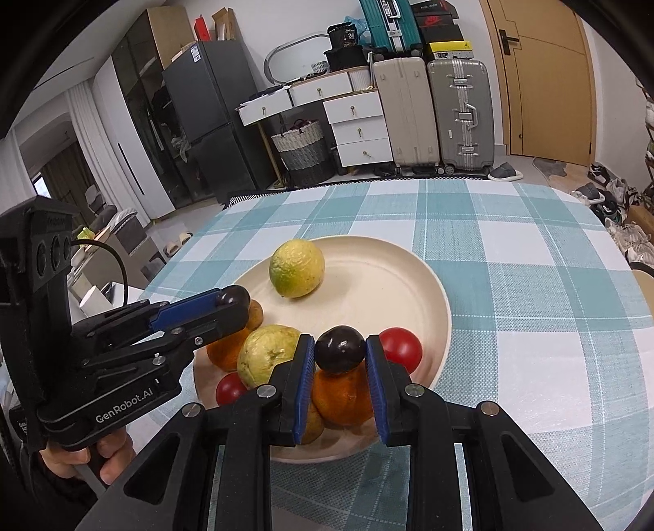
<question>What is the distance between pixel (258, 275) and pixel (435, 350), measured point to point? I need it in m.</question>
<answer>About 0.197 metres.</answer>
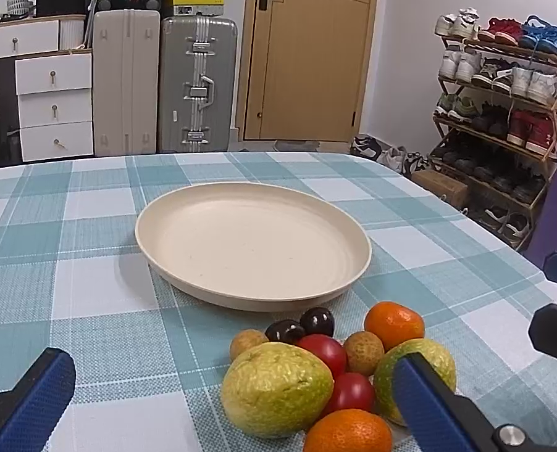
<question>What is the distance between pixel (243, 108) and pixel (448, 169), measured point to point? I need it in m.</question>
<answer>About 1.280 metres.</answer>
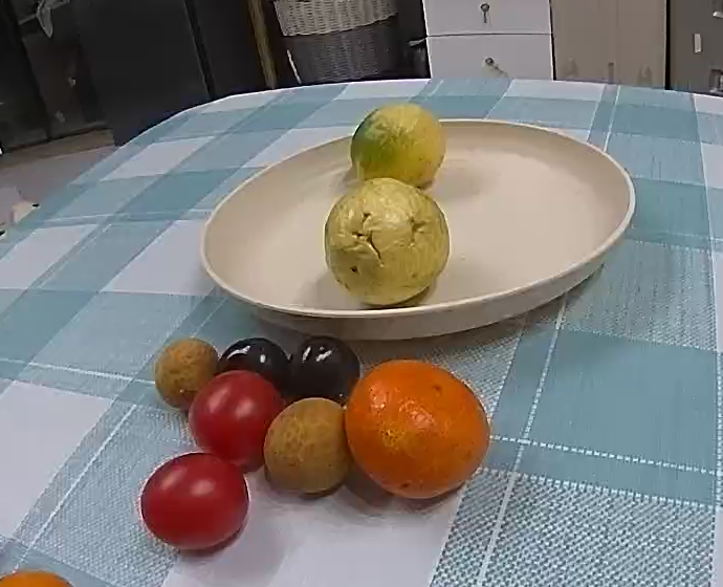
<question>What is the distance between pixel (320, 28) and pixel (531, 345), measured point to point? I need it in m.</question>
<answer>About 1.812 metres.</answer>
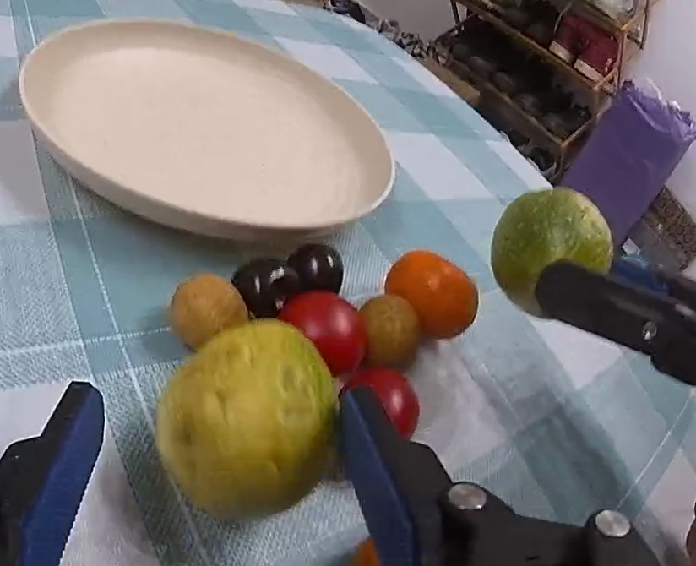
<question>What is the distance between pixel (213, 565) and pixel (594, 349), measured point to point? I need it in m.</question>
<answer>About 0.257 metres.</answer>
